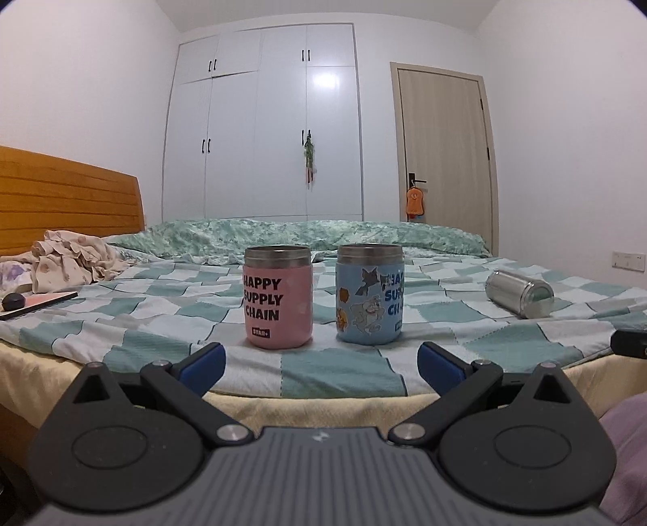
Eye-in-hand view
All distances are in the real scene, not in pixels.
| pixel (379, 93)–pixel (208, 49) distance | 5.6 ft. |
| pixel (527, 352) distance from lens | 0.9 ft. |
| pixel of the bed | (332, 374) |
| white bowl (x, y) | Not found. |
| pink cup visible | Yes. |
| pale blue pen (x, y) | No pale blue pen in this image. |
